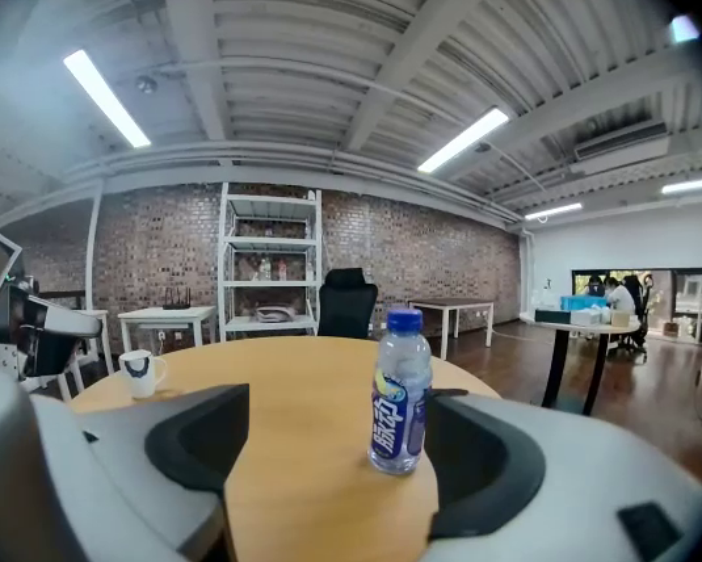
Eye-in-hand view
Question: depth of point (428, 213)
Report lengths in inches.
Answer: ~132.4 in

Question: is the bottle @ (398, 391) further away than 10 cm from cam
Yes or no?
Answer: yes

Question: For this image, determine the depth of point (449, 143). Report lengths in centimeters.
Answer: ~167.2 cm

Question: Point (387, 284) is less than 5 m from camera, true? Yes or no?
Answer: yes

